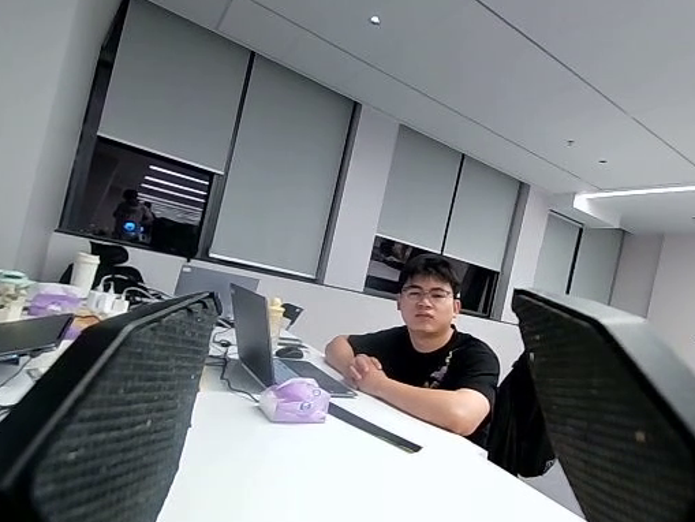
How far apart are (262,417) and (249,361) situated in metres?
0.32

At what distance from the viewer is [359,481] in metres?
0.64

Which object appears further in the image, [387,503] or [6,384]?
[6,384]

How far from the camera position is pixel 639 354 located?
60 mm

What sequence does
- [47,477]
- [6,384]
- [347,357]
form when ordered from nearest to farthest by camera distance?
1. [47,477]
2. [6,384]
3. [347,357]

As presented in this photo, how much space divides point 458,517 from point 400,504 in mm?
85

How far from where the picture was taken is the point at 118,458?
2.41 inches

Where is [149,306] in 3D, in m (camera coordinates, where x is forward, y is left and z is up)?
(0.079, 0.037, -0.009)

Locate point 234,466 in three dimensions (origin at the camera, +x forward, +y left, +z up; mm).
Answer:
(605, 167, -303)

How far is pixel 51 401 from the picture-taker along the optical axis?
53 mm

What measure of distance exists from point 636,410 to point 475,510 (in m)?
0.69

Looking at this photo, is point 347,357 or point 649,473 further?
point 347,357

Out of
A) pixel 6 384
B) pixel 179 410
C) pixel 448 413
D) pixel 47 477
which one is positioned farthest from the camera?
pixel 448 413

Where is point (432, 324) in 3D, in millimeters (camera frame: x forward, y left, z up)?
(1166, -241, -181)

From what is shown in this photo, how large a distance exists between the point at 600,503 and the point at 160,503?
0.08 meters

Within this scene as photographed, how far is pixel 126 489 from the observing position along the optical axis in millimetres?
63

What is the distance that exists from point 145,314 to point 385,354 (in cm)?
128.2

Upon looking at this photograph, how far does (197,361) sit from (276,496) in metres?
0.55

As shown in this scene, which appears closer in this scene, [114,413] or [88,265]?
[114,413]

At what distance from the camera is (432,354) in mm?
1229

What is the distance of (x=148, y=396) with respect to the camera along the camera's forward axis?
6.9 centimetres

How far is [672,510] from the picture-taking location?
49mm

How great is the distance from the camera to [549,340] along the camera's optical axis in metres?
0.08
